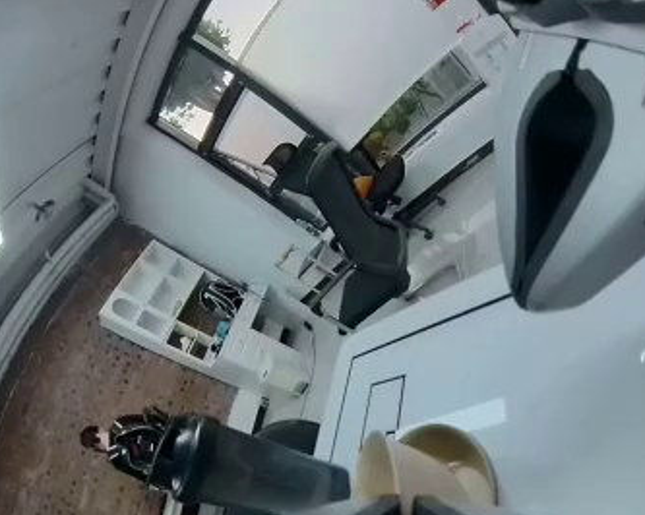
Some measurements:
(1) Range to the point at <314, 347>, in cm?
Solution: Roughly 276.8 cm.
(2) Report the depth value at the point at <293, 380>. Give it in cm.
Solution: 240.1 cm or so.
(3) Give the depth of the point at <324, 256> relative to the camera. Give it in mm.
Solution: Maybe 3044 mm.
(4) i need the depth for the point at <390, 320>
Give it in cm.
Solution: Estimated at 41.3 cm.
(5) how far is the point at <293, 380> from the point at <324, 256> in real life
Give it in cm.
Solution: 126.4 cm
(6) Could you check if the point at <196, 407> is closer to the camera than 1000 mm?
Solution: No
